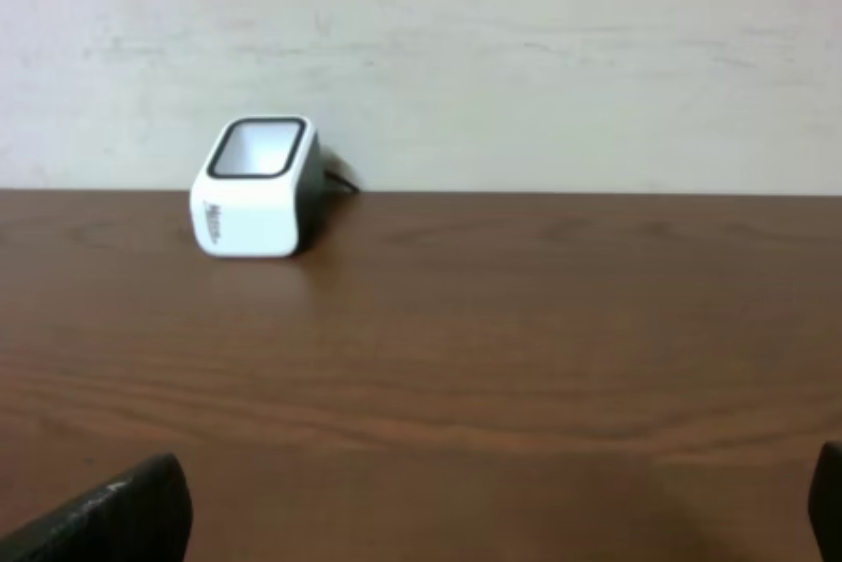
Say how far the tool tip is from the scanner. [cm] About 42.9 cm from the scanner.
